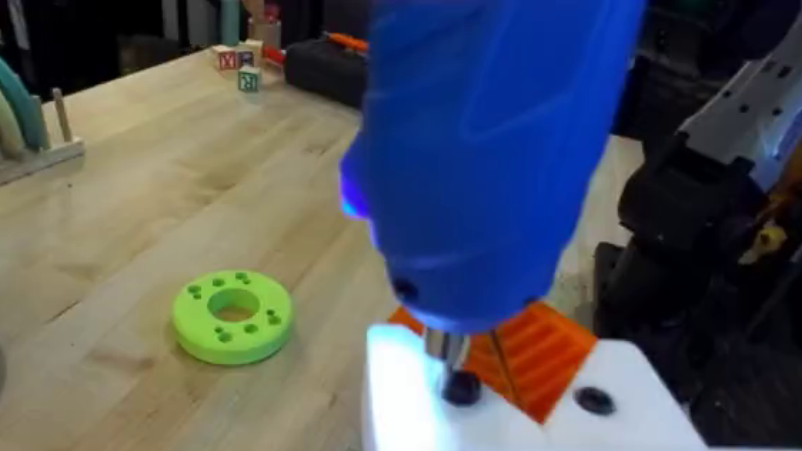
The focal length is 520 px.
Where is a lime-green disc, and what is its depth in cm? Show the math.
Pixel: (233, 304)
Endpoints: (173, 317), (291, 317)
Apparent span = 291 − 173 = 118 px
Physical span ≈ 8.4 cm
Distance from the camera = focal length × physical span / apparent span = 520 × 8.4 / 118 = 37.0 cm
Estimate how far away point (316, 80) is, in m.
0.82
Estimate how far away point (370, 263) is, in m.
0.49
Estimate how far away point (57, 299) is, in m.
0.40
